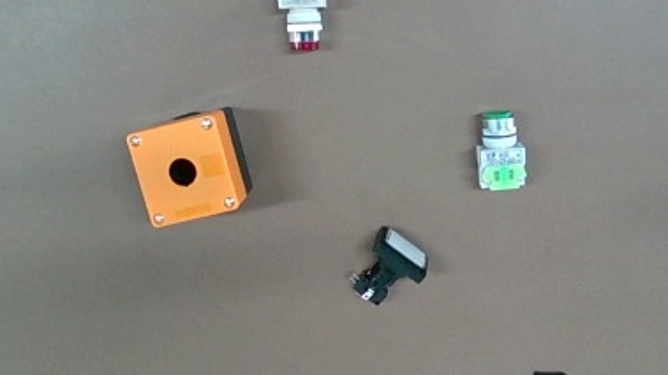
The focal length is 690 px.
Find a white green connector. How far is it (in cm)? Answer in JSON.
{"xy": [499, 152], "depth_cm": 56.0}
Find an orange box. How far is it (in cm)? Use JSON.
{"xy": [189, 161], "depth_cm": 53.6}
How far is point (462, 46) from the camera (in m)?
0.573
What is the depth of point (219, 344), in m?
0.613
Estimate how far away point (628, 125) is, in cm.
58.3
